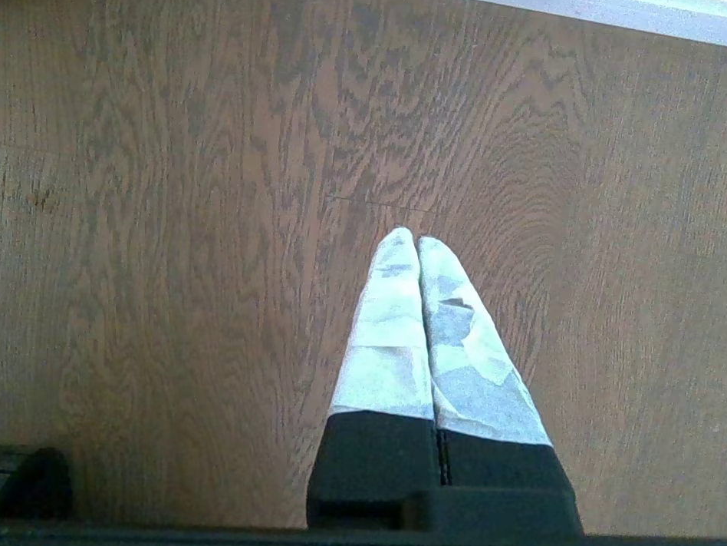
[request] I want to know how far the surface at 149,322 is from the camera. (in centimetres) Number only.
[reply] 54.5
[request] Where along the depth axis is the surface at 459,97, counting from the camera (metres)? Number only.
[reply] 0.515
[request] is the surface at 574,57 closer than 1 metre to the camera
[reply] Yes
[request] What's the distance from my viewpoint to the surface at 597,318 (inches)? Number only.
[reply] 22.3
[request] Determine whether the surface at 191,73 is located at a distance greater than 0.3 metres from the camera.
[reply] Yes
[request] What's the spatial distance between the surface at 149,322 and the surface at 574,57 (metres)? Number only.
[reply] 0.536
